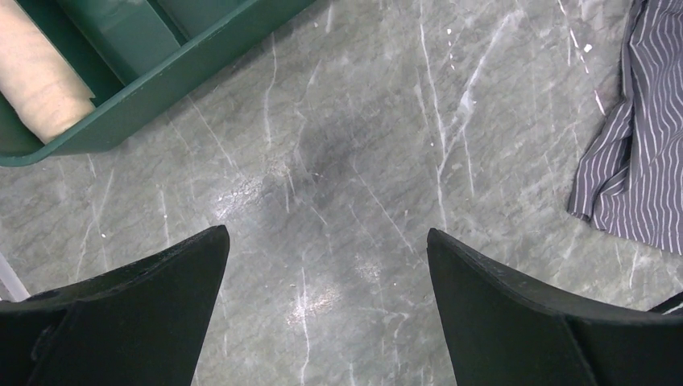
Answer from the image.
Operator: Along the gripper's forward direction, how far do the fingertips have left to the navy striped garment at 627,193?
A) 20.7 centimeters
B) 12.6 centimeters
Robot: B) 12.6 centimeters
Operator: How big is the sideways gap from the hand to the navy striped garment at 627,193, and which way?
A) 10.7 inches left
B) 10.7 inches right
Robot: B) 10.7 inches right
